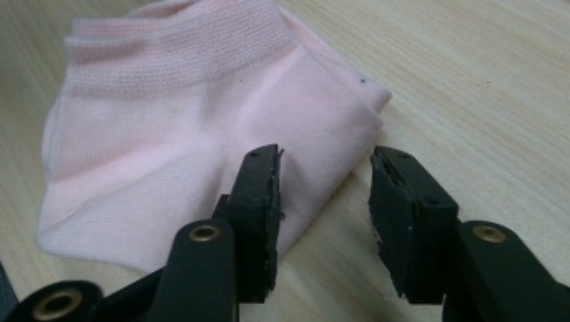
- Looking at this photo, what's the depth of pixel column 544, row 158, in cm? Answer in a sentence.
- The distance from the camera to pixel column 544, row 158 is 10.8 centimetres.
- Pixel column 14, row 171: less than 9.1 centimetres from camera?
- no
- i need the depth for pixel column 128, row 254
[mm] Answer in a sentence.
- The distance between the lens and pixel column 128, row 254 is 93 millimetres.
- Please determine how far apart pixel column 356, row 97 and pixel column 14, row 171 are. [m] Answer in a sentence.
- The 3D distance between pixel column 356, row 97 and pixel column 14, row 171 comes to 0.133 metres.
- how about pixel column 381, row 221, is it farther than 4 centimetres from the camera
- yes
